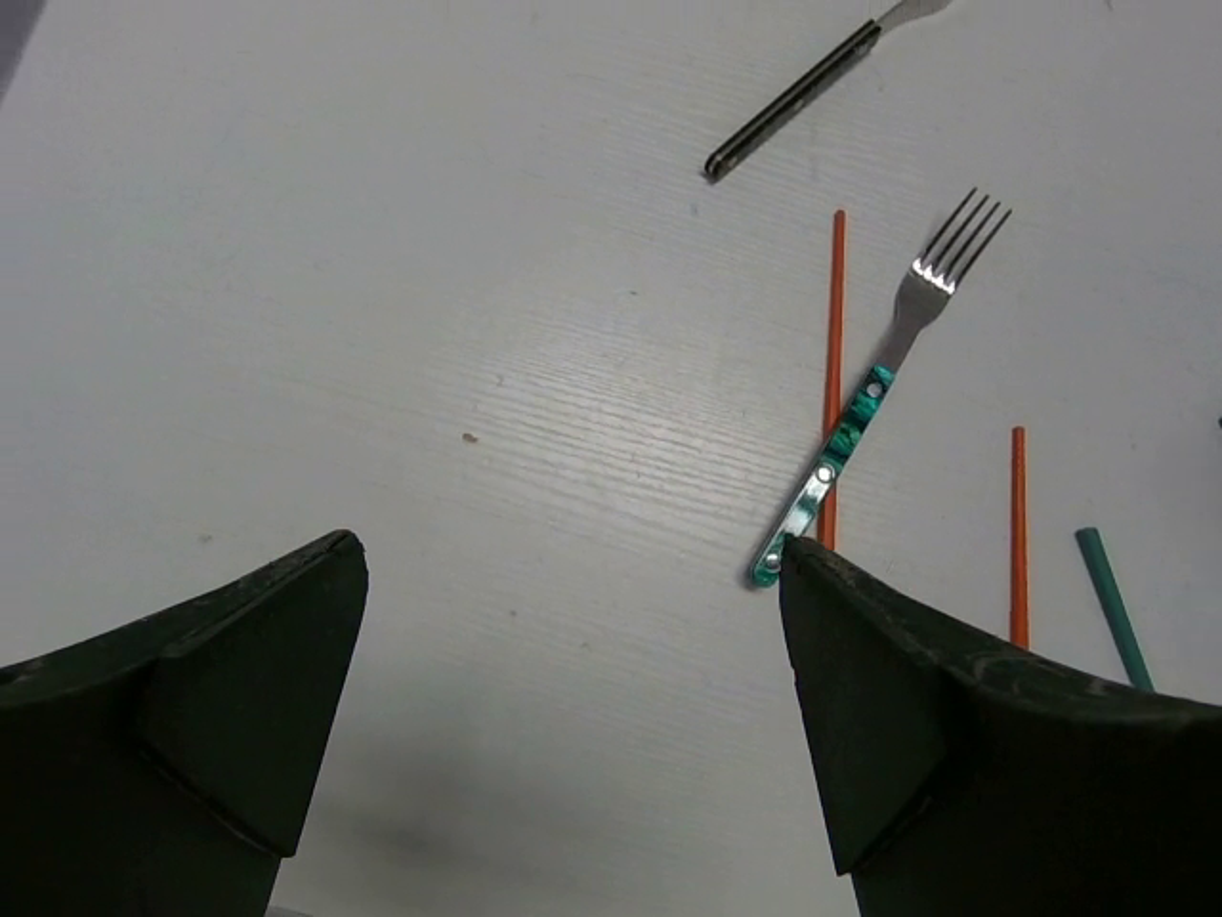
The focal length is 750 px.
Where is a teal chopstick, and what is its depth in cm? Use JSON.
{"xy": [1089, 535], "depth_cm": 34.4}
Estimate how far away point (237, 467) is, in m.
0.325
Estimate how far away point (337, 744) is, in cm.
31.1
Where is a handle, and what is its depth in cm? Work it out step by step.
Position in the image: (833, 457)
Endpoints: (757, 585), (886, 370)
Apparent size = √((886 - 757)² + (585 - 370)²) = 251 px
Physical size ≈ 11.4 cm
Depth = focal length × physical size / apparent size = 750 × 11.4 / 251 = 34.1 cm
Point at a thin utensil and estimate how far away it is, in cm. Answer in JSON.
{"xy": [940, 268], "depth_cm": 36.1}
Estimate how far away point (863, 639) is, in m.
0.101
